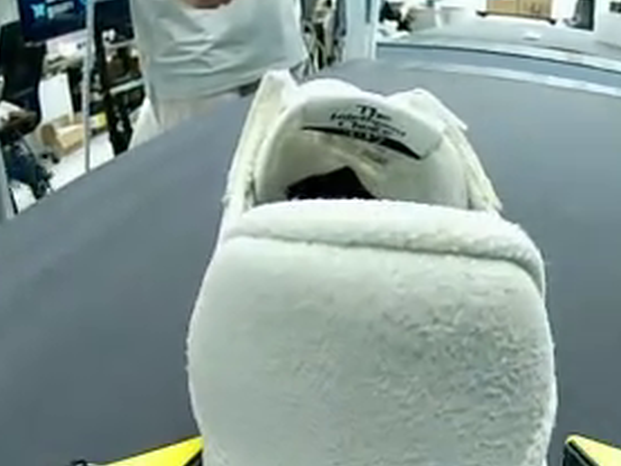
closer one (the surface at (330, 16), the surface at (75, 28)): The surface at (75, 28)
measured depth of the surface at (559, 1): 333.0 cm
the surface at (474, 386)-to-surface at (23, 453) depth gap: 11.3 cm
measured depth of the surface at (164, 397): 18.6 cm
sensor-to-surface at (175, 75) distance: 82.0 cm
